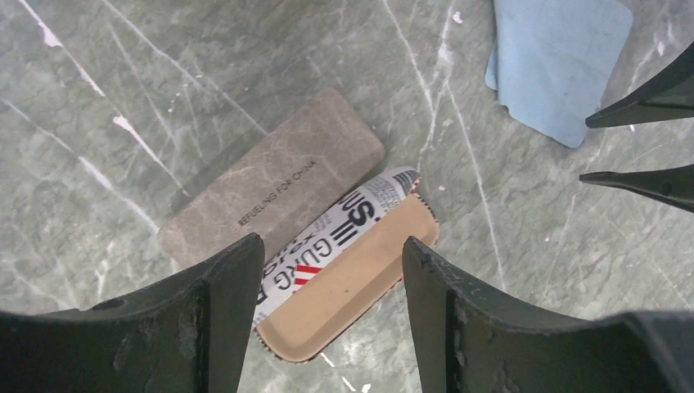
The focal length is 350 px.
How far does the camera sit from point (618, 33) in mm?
311

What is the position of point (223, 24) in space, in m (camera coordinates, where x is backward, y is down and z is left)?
(-0.266, -0.132, 0.093)

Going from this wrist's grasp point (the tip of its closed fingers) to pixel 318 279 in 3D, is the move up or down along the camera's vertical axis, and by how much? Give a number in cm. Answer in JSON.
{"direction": "down", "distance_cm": 4.7}

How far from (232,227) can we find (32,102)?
172 millimetres

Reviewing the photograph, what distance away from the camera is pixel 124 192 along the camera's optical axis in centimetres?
26.2

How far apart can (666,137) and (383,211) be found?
0.302 m

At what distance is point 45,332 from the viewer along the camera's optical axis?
43 millimetres

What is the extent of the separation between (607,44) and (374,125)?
0.225 meters

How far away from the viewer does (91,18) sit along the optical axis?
25.3 cm

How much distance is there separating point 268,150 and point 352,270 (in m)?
0.116

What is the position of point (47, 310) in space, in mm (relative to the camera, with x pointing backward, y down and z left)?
(-258, 83, 221)

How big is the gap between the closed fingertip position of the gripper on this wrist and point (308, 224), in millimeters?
99

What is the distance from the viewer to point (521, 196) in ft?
1.000

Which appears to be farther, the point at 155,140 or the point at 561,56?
the point at 561,56

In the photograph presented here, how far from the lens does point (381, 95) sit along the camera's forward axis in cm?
28.5

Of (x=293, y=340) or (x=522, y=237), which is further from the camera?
(x=522, y=237)

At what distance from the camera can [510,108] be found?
11.80 inches

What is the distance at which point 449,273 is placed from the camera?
0.331 feet

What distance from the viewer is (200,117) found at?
10.51 inches

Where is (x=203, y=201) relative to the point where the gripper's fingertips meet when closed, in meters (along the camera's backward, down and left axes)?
(-0.088, -0.016, 0.090)

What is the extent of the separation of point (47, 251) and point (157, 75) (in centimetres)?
15.2

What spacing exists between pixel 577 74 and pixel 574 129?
0.157 ft

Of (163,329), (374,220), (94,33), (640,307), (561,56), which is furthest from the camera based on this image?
(640,307)

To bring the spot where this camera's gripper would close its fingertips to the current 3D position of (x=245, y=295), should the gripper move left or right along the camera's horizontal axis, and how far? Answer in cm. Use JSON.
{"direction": "left", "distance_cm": 2.9}

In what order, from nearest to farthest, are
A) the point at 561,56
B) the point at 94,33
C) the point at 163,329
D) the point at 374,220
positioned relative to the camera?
the point at 163,329 → the point at 374,220 → the point at 94,33 → the point at 561,56

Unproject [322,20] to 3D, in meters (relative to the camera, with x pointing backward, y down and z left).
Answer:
(-0.276, -0.139, 0.019)

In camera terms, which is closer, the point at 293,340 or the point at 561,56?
the point at 293,340
